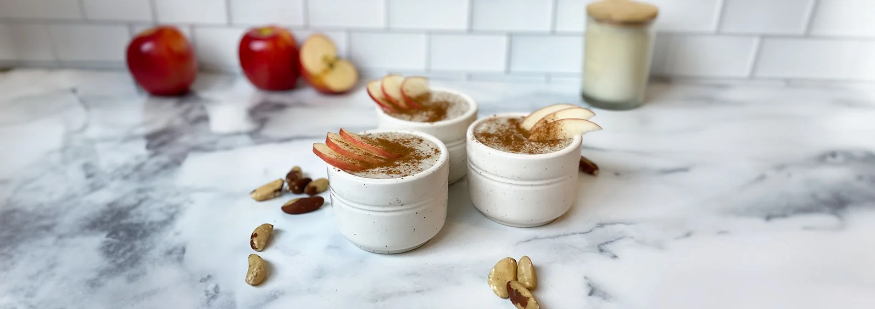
Q: How wide do my fingers need to spread to hold the red apple at pixel (162, 61) (centimetres)? Round it. Number only.
A: 8
Q: What's the end-to-end length of the apple slice at pixel (563, 130) (centimetres)? Round it. Number only.
A: 6
Q: Is the small ceramic bowl at pixel (391, 205)'s width under 20 cm? Reply YES or NO.
A: YES.
Q: How far is the red apple at pixel (162, 61) from me, looking through this camera (centimetres)? Round it. Number only.
A: 87
Q: Between the apple slice at pixel (563, 130) and the red apple at pixel (162, 61), what's the distance (centimetres)? Round it. Number only.
A: 46
